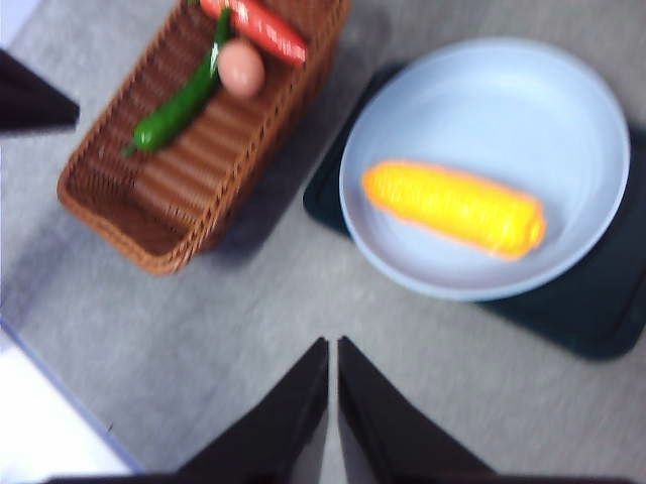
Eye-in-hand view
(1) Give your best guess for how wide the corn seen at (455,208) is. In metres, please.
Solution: 0.046 metres
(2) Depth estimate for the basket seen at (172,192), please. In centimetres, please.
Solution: 45.8 centimetres
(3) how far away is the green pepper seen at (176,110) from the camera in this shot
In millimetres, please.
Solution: 456 millimetres
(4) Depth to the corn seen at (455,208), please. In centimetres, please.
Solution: 30.8 centimetres
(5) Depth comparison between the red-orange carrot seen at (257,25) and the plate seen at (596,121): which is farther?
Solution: The red-orange carrot
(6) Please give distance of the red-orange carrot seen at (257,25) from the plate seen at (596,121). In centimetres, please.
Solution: 30.3 centimetres
